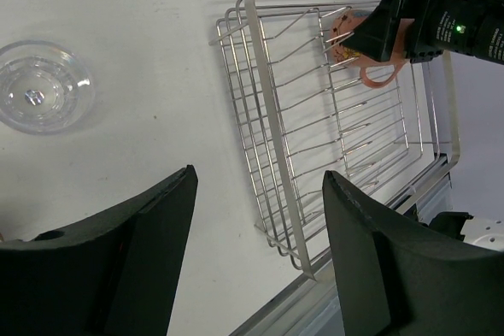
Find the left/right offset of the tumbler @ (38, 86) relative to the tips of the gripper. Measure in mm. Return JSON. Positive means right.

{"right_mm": -192}

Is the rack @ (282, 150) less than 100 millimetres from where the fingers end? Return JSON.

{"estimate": false}

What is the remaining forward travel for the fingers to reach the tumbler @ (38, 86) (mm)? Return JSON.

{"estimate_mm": 126}

